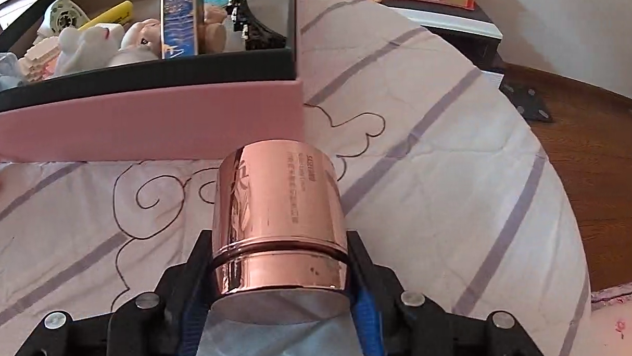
[INFO] the rose-gold metal canister span: 6.3 centimeters
[INFO] measured depth of the rose-gold metal canister: 9.2 centimeters
[INFO] dist the striped bedspread at pixel 452,194 to the rose-gold metal canister at pixel 278,218: 8.9 centimeters
[INFO] the rose-gold metal canister - width: 4.1 centimeters
